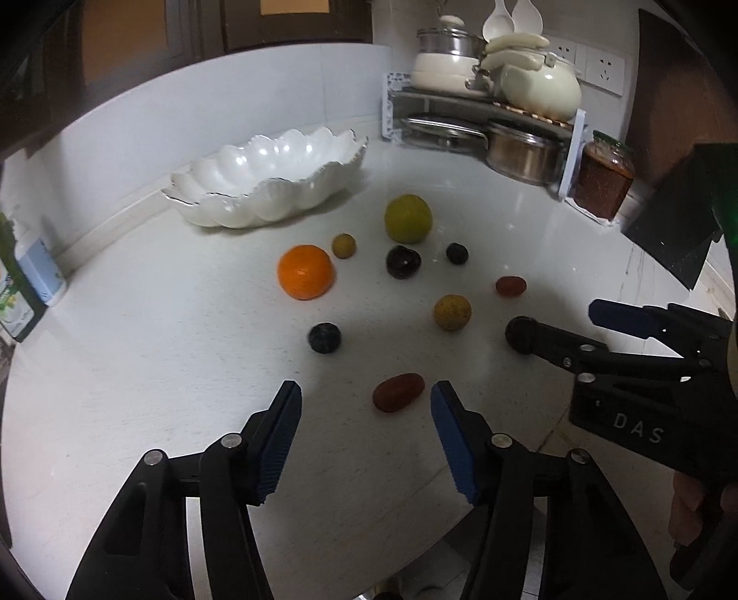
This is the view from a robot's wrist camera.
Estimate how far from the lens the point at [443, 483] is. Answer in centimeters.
around 13.0 cm
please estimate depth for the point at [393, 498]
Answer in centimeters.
around 12.7 cm
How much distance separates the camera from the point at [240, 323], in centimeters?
around 21.1 cm
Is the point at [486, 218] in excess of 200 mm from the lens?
yes
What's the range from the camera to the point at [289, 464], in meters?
around 0.140 m
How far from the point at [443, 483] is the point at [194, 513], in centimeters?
around 14.7 cm
